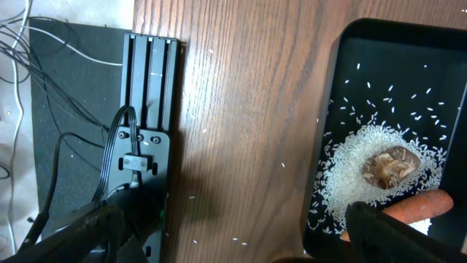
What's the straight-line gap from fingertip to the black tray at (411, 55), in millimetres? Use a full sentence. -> The black tray at (411, 55) sits 296 millimetres from the gripper's fingertips.
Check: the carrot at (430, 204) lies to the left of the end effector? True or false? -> False.
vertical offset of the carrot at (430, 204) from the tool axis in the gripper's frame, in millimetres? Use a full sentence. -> The up/down move of the end effector in its own frame that lines it up with the carrot at (430, 204) is 126 millimetres down.
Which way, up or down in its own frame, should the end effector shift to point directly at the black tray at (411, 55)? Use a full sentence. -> To aim directly at the black tray at (411, 55), the end effector must shift, in its own frame, up.
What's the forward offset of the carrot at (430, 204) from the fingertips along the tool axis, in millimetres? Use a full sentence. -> To be level with the carrot at (430, 204), the gripper must still advance 142 millimetres.
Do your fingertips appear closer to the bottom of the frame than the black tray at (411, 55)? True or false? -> True.
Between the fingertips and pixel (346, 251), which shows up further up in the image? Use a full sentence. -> The fingertips are further up in the image.
